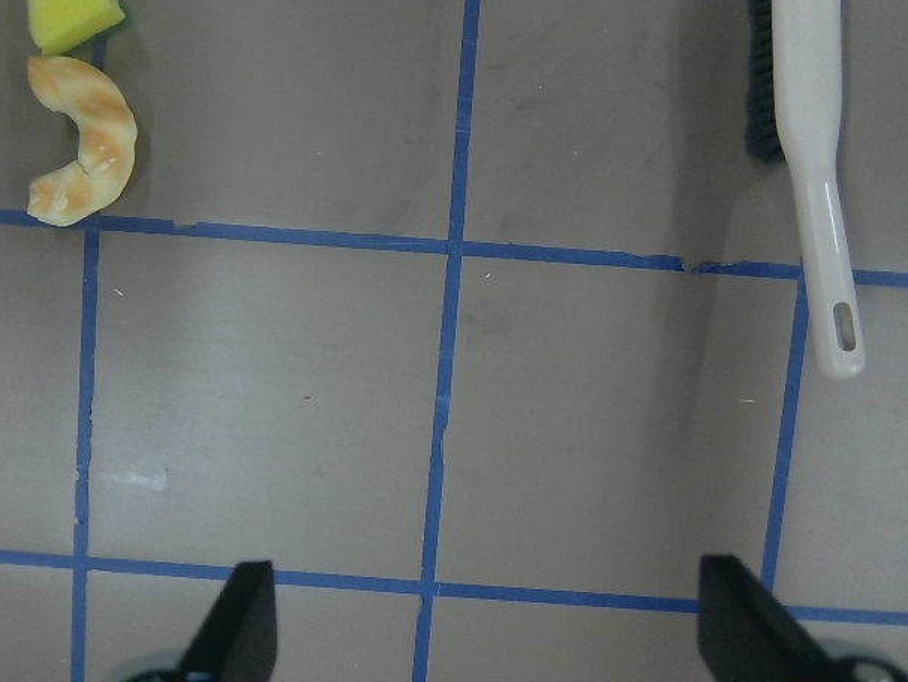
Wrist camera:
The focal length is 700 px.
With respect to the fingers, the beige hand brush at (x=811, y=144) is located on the right.
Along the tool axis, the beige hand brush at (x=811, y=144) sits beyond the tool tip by 25.8cm.
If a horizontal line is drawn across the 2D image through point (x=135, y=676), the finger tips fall above it.
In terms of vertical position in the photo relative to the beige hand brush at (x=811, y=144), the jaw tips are further down.
